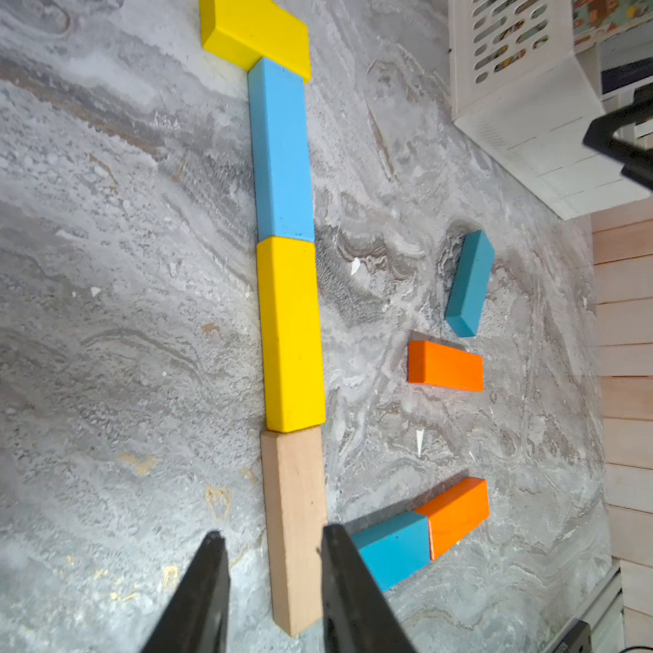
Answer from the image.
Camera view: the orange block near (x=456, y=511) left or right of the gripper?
My answer: right.

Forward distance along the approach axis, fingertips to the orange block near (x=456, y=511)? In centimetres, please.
12.2 cm or so.

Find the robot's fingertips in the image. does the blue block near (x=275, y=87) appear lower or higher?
In the image, the blue block near (x=275, y=87) appears higher than the robot's fingertips.

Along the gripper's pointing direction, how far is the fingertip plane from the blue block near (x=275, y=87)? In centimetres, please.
Looks like 15.6 cm.

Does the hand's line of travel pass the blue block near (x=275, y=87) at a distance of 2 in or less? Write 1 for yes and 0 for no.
0

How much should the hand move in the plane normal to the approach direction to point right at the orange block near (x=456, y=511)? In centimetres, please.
Shift 13.3 cm to the right and 14.2 cm down.

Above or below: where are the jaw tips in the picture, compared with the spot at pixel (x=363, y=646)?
The jaw tips appear above the spot at pixel (x=363, y=646) in the picture.

